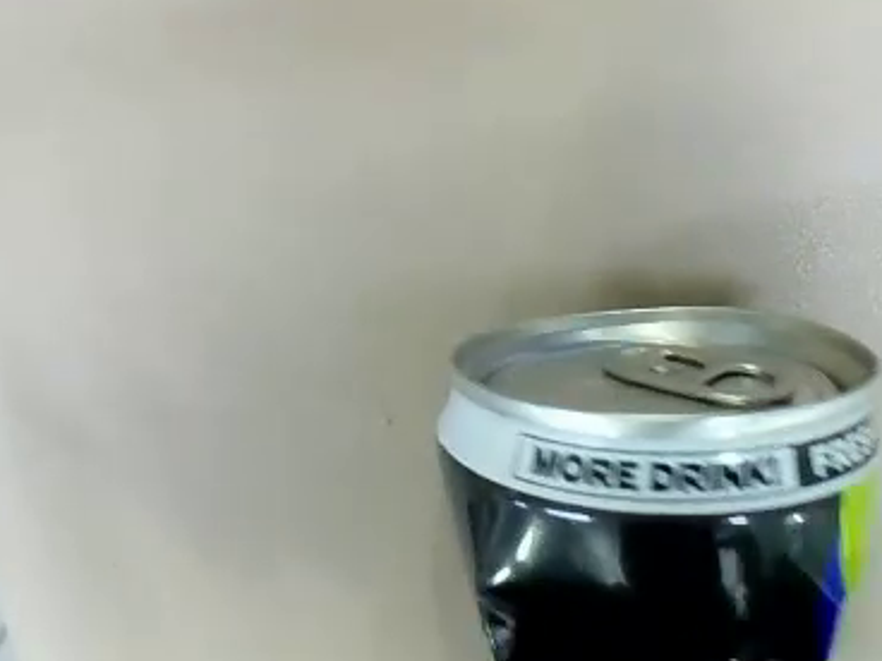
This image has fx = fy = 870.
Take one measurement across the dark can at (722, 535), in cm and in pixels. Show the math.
Actual size: about 5.0 cm
Opposite edges: (478, 593), (867, 502)
Apparent size = sqrt((867 - 478)^2 + (593 - 502)^2) = 400 px
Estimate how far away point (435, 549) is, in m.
0.154
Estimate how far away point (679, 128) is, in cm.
12.6
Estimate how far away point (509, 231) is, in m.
0.135
